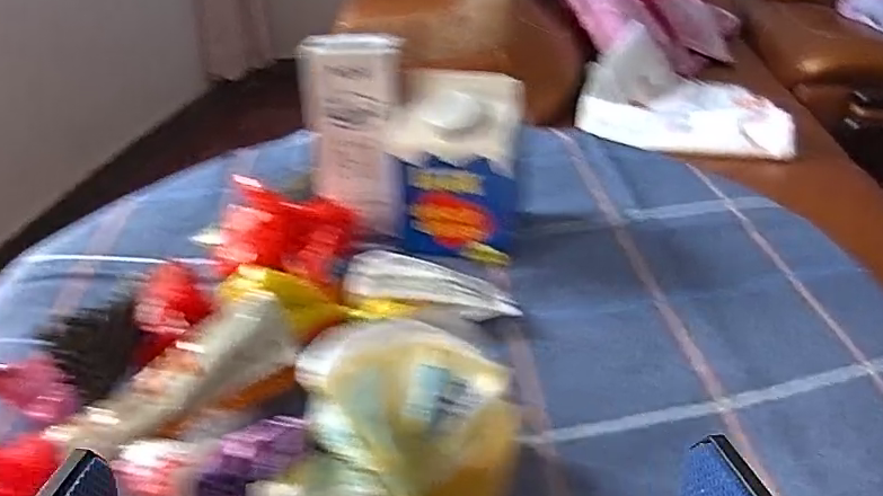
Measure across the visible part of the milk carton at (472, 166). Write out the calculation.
True size ≈ 7.2 cm
Endpoints: (399, 162), (516, 169)
Apparent size = √((516 − 399)² + (169 − 162)²) = 117 px
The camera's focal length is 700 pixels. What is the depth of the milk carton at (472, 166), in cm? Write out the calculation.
Distance from the camera = focal length × true size / apparent size = 700 × 7.2 / 117 = 43.1 cm
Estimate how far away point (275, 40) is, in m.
2.77
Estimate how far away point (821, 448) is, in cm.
26.5
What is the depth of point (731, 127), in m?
1.10
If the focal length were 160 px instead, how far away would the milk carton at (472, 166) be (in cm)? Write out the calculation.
Distance from the camera = focal length × true size / apparent size = 160 × 7.2 / 117 = 9.8 cm
